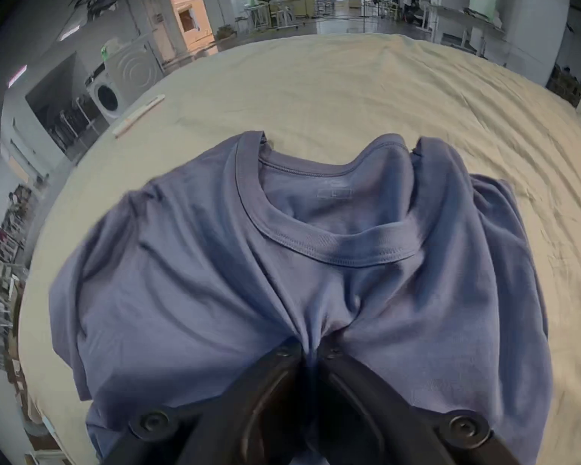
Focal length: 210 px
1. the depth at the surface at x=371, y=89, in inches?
8 in
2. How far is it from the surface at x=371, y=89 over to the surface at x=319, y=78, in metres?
0.08 m
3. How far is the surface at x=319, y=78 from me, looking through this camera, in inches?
10 in
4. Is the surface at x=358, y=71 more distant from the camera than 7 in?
yes
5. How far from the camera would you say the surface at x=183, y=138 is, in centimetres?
25 cm
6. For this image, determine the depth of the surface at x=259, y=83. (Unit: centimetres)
29 cm
